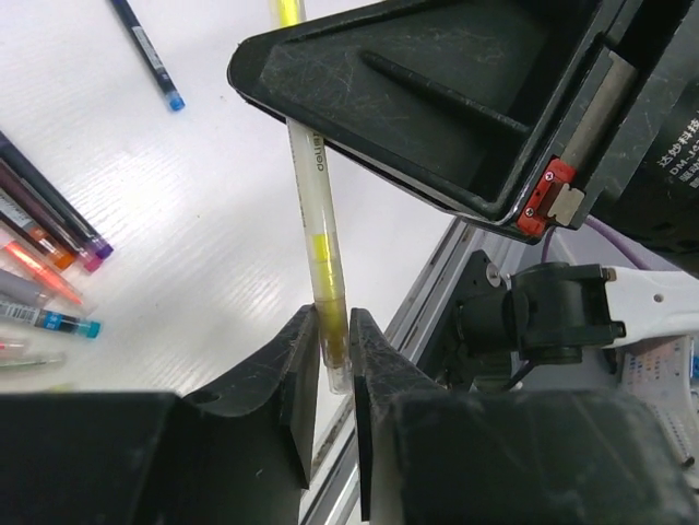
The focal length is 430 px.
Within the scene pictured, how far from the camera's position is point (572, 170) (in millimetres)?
108

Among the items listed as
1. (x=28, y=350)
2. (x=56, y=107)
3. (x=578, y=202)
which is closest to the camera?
(x=578, y=202)

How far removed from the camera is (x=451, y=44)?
11.0 centimetres

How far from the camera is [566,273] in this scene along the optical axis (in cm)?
35.3

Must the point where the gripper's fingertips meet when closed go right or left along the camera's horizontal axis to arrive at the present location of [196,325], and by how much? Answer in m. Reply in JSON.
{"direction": "left", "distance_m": 0.096}

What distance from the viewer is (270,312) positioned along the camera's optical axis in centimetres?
31.7

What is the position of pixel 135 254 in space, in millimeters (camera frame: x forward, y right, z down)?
(263, -134, -9)

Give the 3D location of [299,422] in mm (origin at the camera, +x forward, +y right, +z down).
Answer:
(93, -11, 33)

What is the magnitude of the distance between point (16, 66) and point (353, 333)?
0.866 ft

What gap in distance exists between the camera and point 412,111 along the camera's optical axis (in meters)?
0.112

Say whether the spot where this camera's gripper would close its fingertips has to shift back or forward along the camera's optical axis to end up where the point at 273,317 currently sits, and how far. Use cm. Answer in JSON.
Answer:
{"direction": "forward", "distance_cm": 16.8}

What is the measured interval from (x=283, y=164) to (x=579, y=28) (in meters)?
0.275

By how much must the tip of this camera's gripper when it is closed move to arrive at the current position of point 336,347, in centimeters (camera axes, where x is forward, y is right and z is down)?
(-1.5, 0.1, 0.8)

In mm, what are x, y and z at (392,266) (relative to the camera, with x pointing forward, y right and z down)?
(416, 39, -2)

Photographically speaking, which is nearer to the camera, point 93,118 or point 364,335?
point 364,335

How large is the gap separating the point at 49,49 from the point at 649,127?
1.021ft

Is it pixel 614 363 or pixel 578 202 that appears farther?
pixel 614 363

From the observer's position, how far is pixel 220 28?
338 mm

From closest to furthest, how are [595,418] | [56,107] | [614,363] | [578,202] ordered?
[595,418]
[578,202]
[56,107]
[614,363]

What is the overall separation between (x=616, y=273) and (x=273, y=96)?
0.334 m

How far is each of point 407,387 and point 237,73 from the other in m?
0.087

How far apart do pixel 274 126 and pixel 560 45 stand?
281 mm

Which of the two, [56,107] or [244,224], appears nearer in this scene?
[56,107]

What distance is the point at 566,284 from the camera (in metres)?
0.351

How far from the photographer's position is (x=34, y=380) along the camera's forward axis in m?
0.218

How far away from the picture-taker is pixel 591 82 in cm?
10.2

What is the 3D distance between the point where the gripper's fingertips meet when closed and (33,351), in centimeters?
17.7
